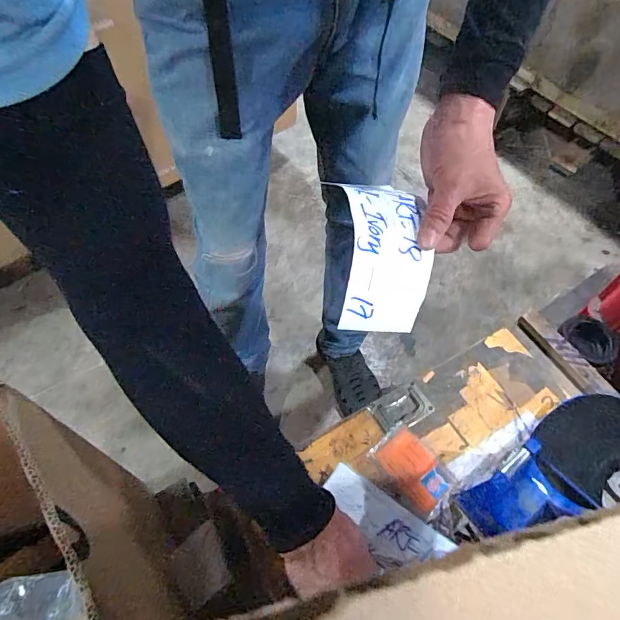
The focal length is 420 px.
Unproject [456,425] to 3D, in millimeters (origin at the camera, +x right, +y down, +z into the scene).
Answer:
(186, 147, 534)

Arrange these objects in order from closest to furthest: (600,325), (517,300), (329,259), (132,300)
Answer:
1. (132,300)
2. (600,325)
3. (329,259)
4. (517,300)

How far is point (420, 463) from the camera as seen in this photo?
0.50m

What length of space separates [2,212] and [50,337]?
962 mm

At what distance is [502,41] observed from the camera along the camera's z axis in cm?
34.9

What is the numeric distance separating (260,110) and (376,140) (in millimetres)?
195

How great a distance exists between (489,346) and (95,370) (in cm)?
85.8

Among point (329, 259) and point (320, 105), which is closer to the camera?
point (320, 105)

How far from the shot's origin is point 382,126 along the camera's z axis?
59.3 cm

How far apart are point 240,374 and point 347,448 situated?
0.24 m

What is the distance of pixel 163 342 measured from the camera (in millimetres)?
291

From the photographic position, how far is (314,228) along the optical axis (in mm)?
1306

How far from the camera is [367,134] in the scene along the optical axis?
0.60 m

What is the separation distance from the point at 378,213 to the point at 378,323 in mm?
93

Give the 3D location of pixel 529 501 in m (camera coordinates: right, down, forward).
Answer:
(0.228, 0.199, 0.435)

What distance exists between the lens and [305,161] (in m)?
1.42

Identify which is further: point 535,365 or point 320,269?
point 320,269

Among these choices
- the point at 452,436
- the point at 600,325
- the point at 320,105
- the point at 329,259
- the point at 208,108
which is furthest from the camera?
the point at 329,259

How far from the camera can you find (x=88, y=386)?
37.96 inches

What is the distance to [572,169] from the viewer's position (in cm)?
145.0

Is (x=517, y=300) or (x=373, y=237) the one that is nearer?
(x=373, y=237)

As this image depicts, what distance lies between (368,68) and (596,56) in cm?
104.7

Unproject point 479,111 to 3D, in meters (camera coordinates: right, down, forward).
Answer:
(0.136, -0.159, 0.336)
